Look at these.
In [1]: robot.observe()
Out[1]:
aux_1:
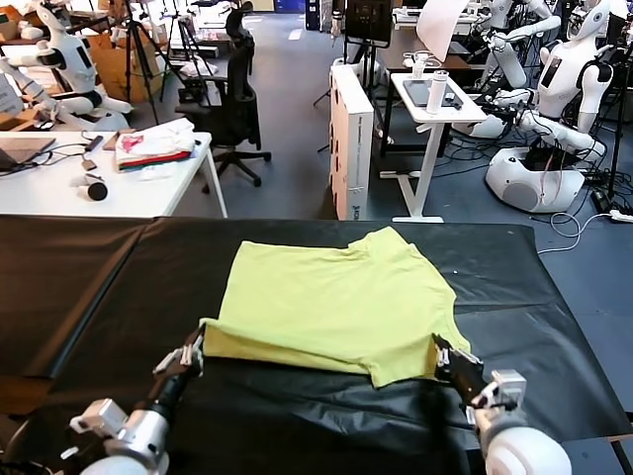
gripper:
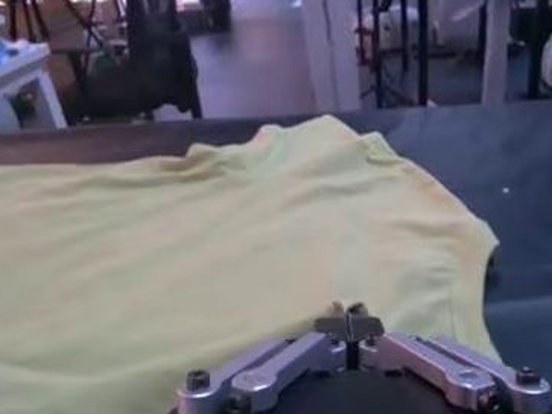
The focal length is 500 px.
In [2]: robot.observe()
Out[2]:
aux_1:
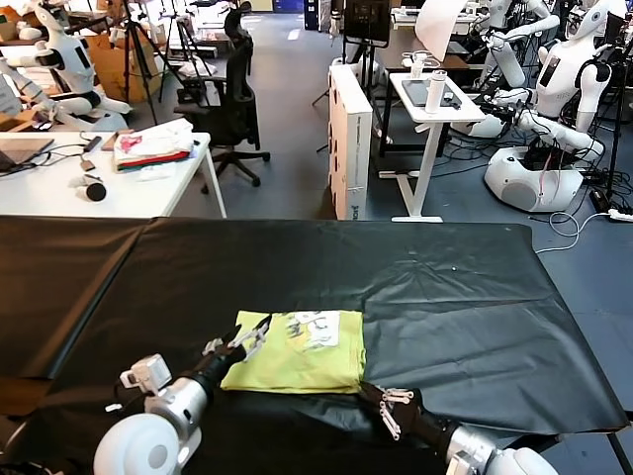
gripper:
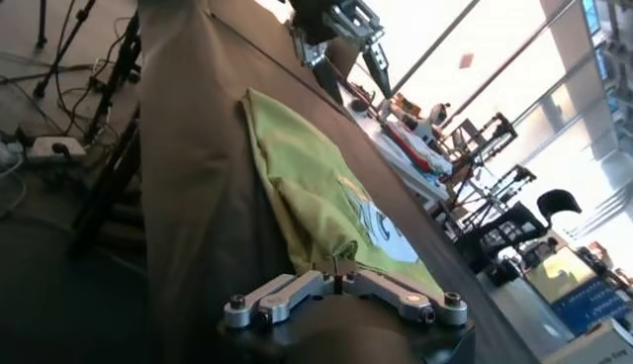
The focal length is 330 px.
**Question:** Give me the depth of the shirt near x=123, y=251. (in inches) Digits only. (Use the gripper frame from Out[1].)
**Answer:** 16.1

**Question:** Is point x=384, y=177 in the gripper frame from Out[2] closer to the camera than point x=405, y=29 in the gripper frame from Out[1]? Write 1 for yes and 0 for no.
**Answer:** 1

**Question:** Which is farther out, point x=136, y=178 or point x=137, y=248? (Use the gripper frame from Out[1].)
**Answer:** point x=136, y=178

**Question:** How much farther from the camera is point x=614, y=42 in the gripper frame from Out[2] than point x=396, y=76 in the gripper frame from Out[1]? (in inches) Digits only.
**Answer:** 76.2

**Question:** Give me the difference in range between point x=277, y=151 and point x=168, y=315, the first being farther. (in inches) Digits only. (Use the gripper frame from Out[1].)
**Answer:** 7.3

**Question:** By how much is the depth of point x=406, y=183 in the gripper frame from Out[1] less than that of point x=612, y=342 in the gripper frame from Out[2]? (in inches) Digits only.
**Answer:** 19.2

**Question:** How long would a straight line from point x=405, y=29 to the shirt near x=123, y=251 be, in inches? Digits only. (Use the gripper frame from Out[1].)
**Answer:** 125.7

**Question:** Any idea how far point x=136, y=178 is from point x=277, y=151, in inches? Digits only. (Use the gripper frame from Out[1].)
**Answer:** 5.7

